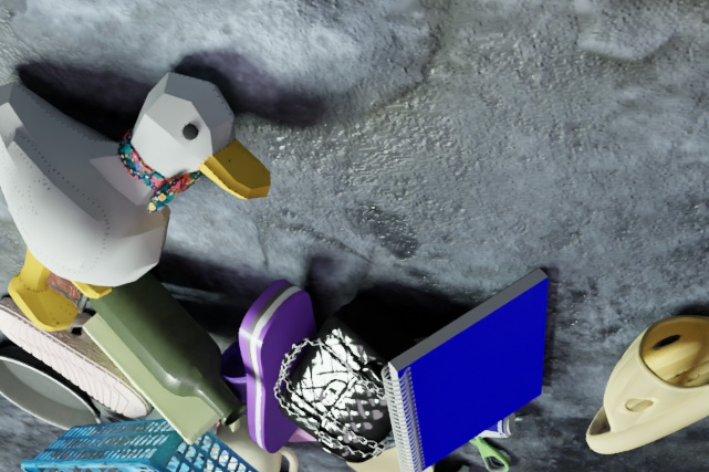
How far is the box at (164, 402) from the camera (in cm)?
111.5
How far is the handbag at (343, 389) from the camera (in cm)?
101.8
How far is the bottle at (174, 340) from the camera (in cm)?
104.9
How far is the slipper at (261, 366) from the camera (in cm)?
109.1
